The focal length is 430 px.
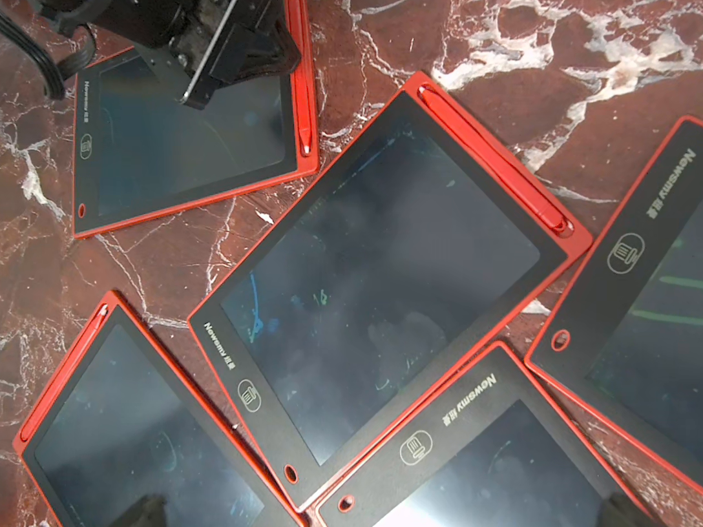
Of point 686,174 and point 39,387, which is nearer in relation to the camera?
point 686,174

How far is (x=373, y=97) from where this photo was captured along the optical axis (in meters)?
0.29

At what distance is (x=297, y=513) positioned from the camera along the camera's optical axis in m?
0.26

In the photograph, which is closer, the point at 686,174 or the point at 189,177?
the point at 686,174

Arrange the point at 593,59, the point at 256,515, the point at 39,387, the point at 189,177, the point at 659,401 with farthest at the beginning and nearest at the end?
the point at 39,387 > the point at 189,177 > the point at 256,515 > the point at 593,59 > the point at 659,401

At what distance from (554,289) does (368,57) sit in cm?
18.4

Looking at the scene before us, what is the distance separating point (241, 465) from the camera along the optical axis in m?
0.28

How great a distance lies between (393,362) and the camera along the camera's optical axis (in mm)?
251

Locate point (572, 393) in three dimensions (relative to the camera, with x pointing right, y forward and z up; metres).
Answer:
(0.112, 0.213, -0.061)

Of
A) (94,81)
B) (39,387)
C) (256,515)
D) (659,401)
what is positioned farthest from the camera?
(94,81)

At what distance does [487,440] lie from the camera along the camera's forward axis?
22.5cm

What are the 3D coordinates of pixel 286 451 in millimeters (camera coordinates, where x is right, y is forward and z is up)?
(-39, 269, -108)

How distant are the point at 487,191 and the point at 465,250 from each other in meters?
0.03

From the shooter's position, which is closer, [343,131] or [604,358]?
[604,358]

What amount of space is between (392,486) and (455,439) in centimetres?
4.4

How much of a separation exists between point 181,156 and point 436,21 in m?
0.20

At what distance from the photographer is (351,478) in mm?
251

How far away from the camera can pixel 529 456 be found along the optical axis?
21.6 centimetres

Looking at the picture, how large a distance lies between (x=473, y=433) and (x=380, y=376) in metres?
0.06

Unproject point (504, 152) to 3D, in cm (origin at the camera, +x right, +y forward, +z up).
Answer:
(8.8, 24.5, 5.9)

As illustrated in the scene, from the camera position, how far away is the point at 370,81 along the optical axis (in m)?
0.29

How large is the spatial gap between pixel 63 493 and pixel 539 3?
0.45 m

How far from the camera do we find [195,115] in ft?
1.11
